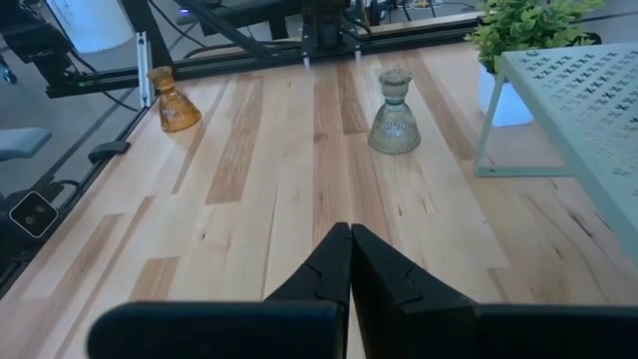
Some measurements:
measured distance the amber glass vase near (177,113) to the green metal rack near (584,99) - 525 mm
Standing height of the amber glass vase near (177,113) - 87 mm
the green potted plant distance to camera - 361 mm
